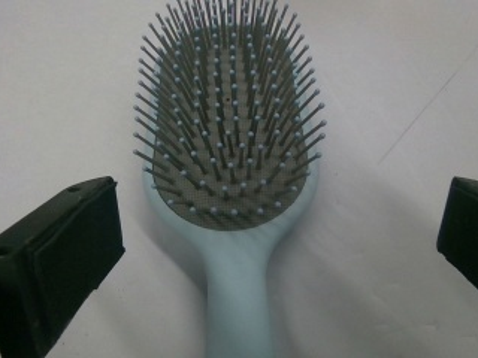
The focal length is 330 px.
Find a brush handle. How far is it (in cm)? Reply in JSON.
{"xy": [239, 330], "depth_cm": 10.2}
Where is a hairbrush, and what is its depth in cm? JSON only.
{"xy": [232, 136], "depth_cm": 12.5}
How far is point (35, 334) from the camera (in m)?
0.06
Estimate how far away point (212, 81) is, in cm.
13.8
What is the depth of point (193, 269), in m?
0.13
